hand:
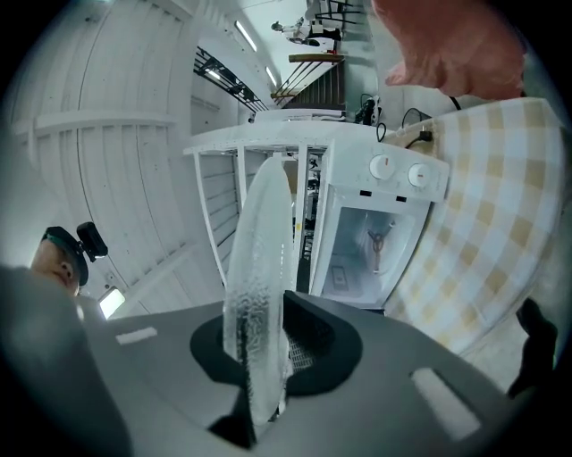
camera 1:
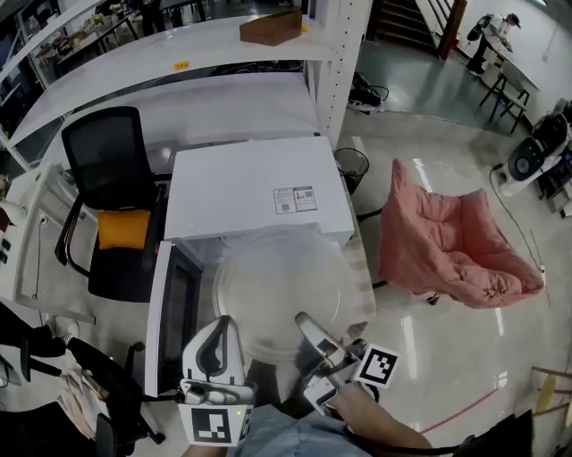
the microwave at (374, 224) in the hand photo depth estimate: 42.9 centimeters
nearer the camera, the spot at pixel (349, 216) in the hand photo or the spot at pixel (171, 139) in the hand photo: the spot at pixel (349, 216) in the hand photo
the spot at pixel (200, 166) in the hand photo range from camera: 95.1 centimeters
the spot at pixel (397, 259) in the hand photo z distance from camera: 27.4 centimeters
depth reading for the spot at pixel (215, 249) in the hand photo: 130.2 centimeters
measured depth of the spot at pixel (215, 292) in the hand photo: 280.4 centimeters
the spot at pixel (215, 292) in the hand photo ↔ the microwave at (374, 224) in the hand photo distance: 345.3 centimeters
